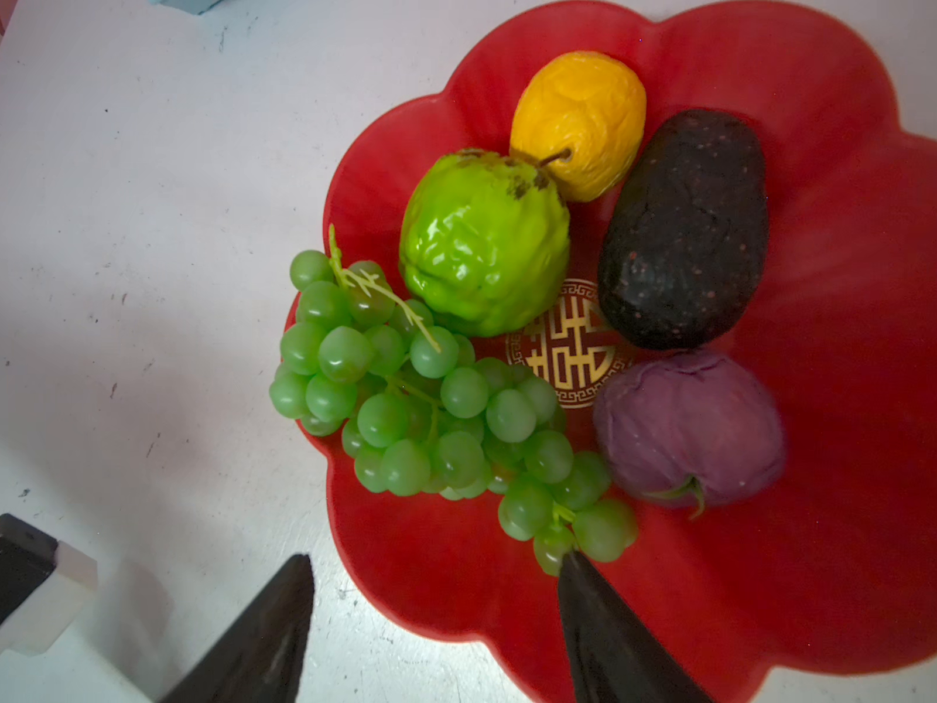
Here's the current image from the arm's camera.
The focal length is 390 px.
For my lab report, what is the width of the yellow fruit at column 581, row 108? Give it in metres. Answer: 0.051 m
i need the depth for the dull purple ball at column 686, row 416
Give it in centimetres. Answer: I'd say 12.7 cm.
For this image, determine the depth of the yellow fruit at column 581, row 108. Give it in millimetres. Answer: About 144 mm.
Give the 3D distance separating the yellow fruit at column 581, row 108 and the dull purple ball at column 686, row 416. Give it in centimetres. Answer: Around 10.8 cm.
